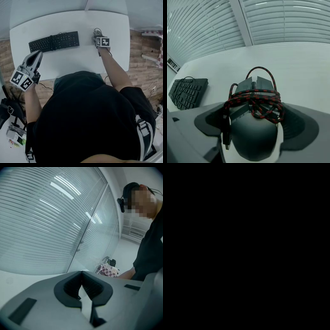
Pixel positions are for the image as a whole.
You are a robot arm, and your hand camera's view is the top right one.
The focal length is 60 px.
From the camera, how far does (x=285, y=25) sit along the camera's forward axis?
19.3 centimetres

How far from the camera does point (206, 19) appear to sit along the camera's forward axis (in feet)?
0.674

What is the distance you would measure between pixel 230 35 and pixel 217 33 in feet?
0.253

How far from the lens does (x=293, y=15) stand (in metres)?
0.145

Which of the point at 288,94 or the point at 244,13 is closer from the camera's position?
the point at 288,94

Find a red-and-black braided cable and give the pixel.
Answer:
(255,101)

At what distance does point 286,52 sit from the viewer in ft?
0.676

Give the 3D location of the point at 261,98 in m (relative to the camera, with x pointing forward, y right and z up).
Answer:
(0.090, 0.017, -0.024)

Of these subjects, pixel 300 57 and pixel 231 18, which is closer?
pixel 300 57

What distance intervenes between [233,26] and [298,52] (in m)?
0.312

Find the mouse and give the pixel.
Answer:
(253, 141)

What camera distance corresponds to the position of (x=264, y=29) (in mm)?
228

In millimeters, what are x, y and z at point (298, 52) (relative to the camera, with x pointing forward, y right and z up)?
(189, 195, 106)

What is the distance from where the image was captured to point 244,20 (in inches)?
7.93

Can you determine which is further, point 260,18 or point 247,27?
point 247,27

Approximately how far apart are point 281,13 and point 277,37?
0.114m

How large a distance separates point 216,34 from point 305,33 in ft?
1.572

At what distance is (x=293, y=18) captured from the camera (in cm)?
15.3

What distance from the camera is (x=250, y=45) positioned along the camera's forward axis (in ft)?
1.036
